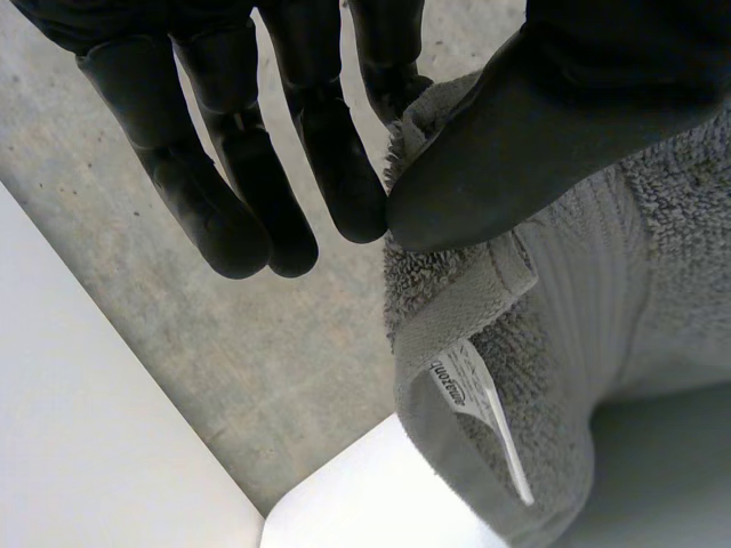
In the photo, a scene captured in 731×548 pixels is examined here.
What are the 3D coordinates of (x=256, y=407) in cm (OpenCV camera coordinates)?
(-16.7, 19.6, 67.9)

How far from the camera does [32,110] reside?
629 millimetres

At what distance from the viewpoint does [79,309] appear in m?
0.60

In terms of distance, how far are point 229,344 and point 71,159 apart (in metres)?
0.35

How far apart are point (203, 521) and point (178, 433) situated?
129 mm

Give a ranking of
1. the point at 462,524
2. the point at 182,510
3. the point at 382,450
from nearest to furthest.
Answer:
the point at 462,524 < the point at 182,510 < the point at 382,450

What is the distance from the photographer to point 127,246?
65.0cm

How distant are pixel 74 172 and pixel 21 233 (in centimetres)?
11.0

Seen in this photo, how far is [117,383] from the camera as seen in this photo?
0.57m

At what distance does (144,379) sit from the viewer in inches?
24.80

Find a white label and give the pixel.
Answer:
[475,405]

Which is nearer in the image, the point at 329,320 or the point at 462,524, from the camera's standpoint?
the point at 462,524

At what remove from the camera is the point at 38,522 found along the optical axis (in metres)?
0.36

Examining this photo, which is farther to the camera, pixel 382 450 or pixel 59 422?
pixel 382 450

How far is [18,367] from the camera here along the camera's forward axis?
443mm

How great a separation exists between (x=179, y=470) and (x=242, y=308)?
23.1cm

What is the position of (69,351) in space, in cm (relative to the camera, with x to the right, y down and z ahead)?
(-35.1, 8.7, 52.5)

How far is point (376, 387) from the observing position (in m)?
0.70
